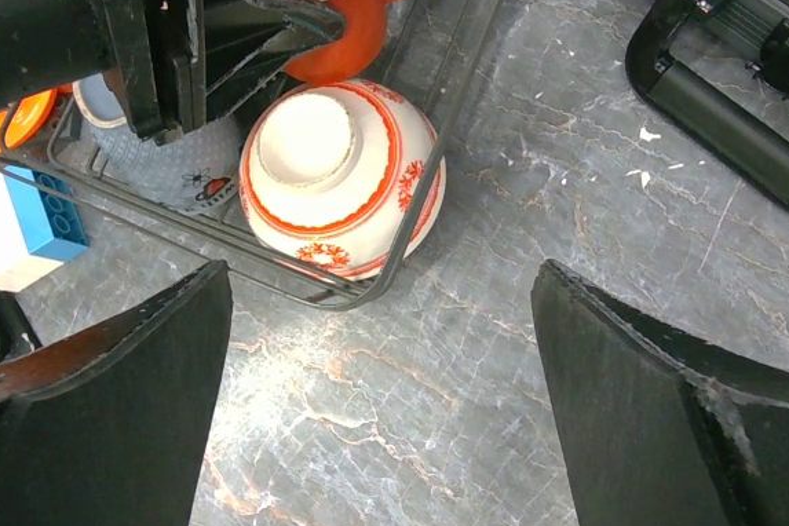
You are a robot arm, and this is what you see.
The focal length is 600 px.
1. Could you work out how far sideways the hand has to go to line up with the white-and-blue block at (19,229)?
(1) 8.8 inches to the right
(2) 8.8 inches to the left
2
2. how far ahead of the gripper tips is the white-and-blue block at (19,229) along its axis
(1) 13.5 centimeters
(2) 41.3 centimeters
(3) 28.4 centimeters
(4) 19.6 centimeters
1
